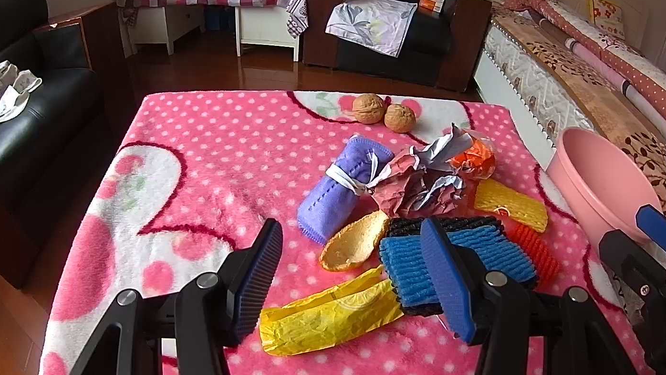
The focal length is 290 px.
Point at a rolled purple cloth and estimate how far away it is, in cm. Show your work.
Location: (337, 196)
Opposite edges: (306, 236), (375, 141)
Size in the image = √((375 − 306)² + (236 − 141)²) = 117 px
Actual size ≈ 9.7 cm
Depth = focal length × actual size / size in the image = 290 × 9.7 / 117 = 24.0 cm
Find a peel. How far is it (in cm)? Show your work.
Location: (353, 246)
Opposite edges: (342, 229), (370, 256)
Size in the image = √((370 − 342)² + (256 − 229)²) = 39 px
Actual size ≈ 3.1 cm
Depth = focal length × actual size / size in the image = 290 × 3.1 / 39 = 23.1 cm
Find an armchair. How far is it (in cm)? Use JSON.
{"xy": [431, 37], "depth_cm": 133.3}
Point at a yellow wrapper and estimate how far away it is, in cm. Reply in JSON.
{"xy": [327, 317], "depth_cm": 15.7}
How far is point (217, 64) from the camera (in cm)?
153.7
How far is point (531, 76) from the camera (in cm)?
89.6
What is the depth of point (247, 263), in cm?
8.3
